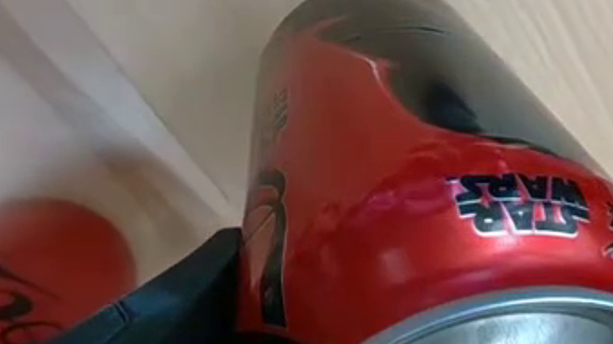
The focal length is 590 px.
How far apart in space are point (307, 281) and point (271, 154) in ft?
0.104

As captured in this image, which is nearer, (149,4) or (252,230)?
(252,230)

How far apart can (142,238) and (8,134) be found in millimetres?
61

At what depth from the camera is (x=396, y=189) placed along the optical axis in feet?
0.225

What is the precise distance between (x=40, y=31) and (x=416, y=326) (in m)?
0.209

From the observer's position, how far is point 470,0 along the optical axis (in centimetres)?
18.9

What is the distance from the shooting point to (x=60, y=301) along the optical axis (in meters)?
0.176

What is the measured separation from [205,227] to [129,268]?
32 mm

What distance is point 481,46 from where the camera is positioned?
0.384 ft

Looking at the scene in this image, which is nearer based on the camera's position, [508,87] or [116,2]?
[508,87]

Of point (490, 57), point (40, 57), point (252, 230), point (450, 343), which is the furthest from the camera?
point (40, 57)

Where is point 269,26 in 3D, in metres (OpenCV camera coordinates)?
(-0.011, -0.045, 0.187)

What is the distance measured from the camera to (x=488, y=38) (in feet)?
0.630

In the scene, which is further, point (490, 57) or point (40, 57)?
point (40, 57)

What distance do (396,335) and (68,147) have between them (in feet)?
0.669

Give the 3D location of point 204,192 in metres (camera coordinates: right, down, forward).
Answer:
(-0.040, 0.008, 0.245)

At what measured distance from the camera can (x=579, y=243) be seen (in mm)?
64

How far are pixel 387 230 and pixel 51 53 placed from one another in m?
0.198

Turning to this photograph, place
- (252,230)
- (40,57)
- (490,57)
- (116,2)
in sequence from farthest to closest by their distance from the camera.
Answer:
1. (40,57)
2. (116,2)
3. (490,57)
4. (252,230)

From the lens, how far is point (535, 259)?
6.2cm

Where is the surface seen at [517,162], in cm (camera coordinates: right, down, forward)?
(2.6, -0.1, 7.0)

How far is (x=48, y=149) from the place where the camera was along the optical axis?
0.238 metres

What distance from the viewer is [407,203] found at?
2.63 inches
